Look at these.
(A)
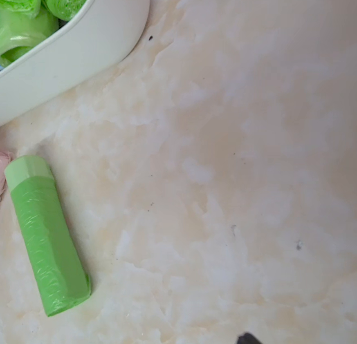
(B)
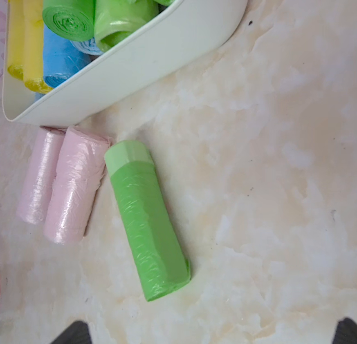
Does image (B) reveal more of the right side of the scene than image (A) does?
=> no
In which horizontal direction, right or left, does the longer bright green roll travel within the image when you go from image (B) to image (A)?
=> left
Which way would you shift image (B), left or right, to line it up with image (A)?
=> left
